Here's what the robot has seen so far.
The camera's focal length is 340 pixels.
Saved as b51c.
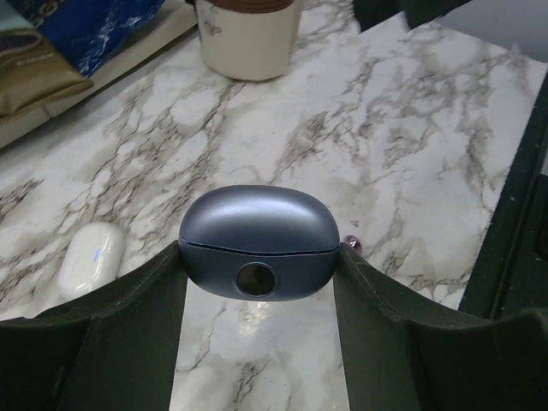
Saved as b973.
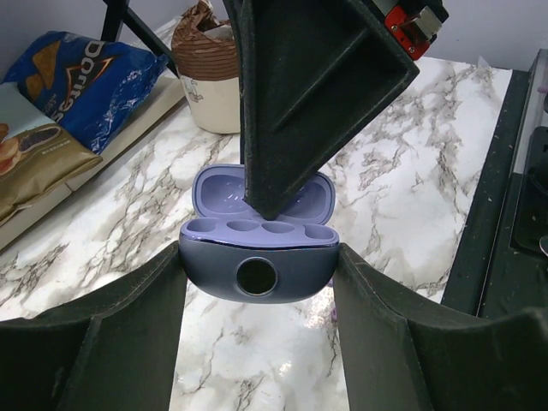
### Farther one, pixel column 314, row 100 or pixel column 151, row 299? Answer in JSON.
{"value": "pixel column 314, row 100"}

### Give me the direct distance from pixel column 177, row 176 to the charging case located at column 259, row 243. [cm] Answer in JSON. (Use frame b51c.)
{"value_cm": 23.3}

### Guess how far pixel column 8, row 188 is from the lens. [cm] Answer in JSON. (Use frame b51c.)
{"value_cm": 31.1}

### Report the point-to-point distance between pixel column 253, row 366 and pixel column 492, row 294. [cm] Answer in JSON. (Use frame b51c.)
{"value_cm": 21.2}

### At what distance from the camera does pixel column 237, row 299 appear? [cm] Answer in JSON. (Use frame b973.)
{"value_cm": 13.0}

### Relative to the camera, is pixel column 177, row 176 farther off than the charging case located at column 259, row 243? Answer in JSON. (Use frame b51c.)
{"value": true}

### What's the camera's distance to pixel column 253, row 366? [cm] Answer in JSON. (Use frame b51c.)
{"value_cm": 24.2}

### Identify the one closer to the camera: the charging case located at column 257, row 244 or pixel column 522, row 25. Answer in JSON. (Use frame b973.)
{"value": "charging case located at column 257, row 244"}

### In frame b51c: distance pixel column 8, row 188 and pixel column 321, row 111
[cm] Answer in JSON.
{"value_cm": 33.0}

